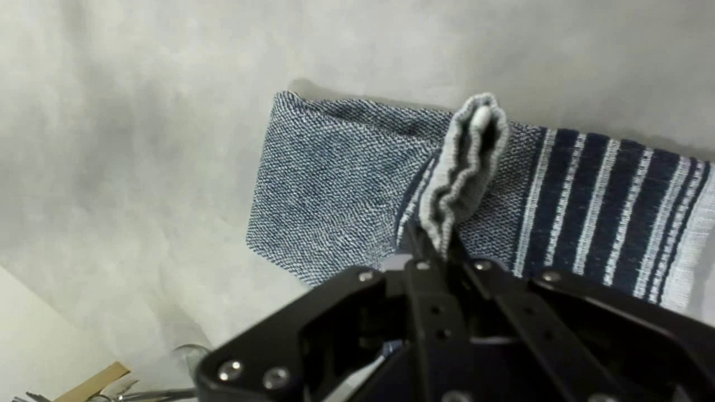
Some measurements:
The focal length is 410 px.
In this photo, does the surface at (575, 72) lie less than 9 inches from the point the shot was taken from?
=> no
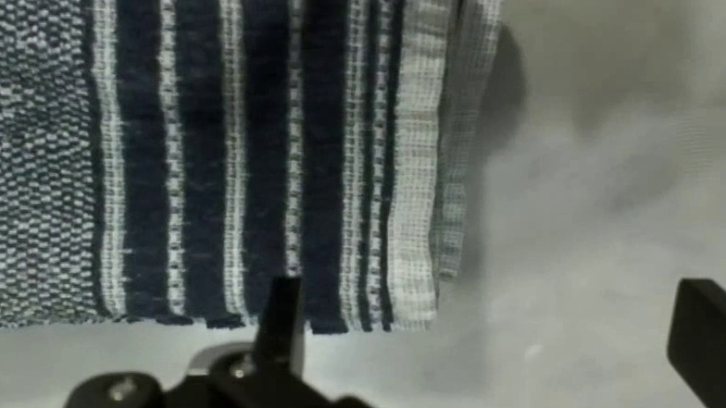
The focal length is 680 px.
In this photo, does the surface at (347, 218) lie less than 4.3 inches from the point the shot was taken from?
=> no
